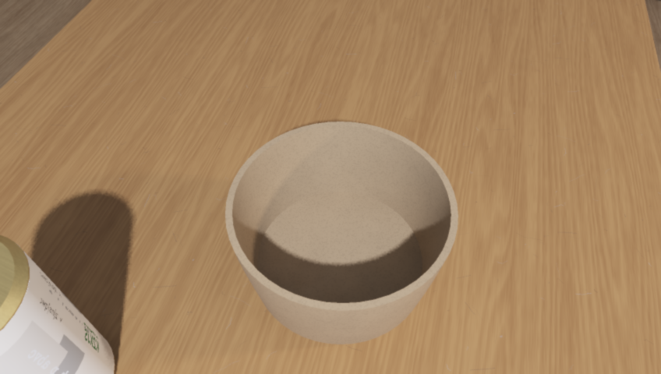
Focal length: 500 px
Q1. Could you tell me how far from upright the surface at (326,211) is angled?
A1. 90 degrees

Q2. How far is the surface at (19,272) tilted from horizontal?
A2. 45 degrees

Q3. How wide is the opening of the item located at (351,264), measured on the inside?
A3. 0.134 meters

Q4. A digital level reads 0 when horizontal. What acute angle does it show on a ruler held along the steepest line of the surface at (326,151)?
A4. 83 degrees

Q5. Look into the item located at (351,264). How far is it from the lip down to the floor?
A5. 0.066 meters

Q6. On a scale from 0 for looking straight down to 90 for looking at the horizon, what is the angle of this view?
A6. 38 degrees

